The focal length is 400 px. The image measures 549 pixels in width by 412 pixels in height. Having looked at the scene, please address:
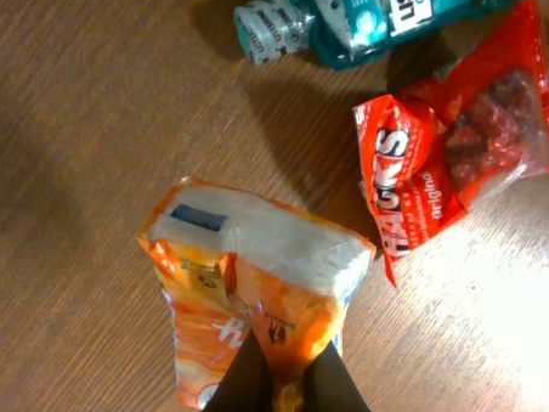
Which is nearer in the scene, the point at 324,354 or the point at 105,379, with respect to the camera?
the point at 324,354

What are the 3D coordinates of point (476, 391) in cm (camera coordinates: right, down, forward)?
(15.0, 13.7, 28.6)

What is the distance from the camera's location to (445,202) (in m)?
0.23

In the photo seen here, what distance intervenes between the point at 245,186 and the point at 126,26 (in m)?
0.11

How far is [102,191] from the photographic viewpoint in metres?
0.23

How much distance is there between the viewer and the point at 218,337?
10.1 cm

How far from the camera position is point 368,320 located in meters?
0.27

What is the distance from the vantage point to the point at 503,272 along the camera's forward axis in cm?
28.1

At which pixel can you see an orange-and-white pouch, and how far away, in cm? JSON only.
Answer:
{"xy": [254, 278], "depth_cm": 7.9}

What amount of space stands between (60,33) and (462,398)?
35.6cm

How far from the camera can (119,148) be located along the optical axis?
231mm

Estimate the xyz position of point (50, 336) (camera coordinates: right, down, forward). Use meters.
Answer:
(-0.131, 0.076, 0.234)

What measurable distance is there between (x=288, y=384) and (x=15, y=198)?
0.21 metres

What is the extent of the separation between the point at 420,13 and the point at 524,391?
28.2 centimetres

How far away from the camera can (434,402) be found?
280 mm

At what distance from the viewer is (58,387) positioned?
23.7 centimetres

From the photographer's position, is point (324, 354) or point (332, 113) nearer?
point (324, 354)

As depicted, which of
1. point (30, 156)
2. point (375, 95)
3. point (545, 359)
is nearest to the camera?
point (30, 156)
